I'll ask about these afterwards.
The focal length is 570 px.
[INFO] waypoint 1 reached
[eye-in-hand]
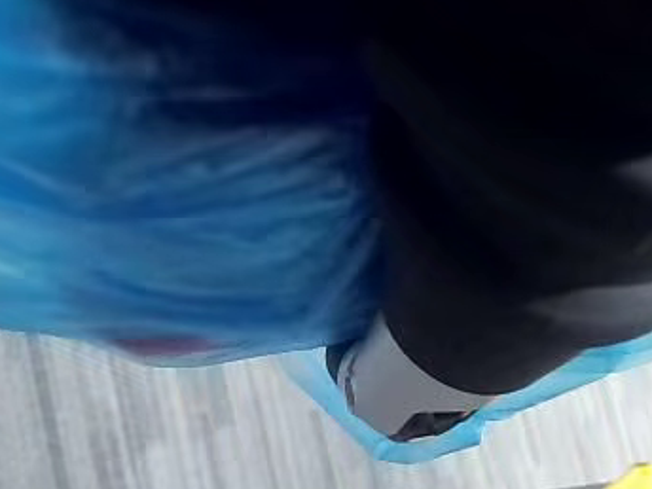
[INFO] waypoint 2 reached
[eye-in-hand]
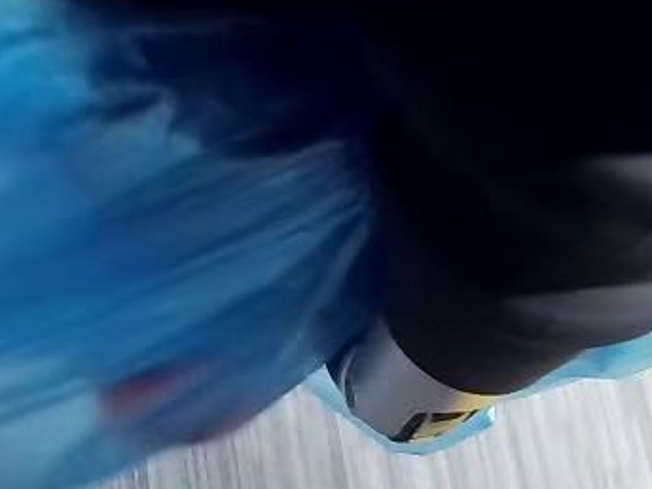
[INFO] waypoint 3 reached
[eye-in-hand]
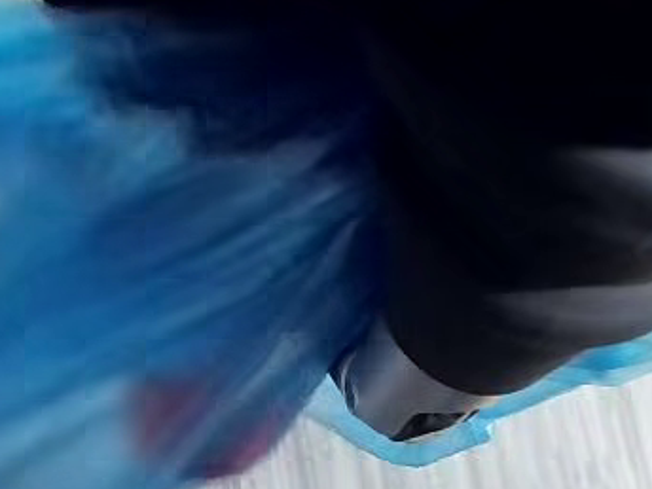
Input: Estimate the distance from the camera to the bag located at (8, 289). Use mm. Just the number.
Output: 86
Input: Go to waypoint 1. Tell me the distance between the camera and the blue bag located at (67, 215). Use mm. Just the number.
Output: 81
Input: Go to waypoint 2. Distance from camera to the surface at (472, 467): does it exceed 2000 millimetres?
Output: No.
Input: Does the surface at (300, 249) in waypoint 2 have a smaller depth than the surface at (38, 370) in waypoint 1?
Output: Yes.
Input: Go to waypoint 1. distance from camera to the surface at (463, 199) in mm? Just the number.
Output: 67
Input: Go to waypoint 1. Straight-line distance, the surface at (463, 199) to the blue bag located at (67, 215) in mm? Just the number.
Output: 51
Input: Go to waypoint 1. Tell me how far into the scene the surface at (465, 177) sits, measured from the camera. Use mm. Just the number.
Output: 65
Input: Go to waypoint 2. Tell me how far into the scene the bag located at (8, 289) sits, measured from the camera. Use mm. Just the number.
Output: 84
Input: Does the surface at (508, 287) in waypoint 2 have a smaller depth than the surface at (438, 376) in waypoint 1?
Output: Yes.
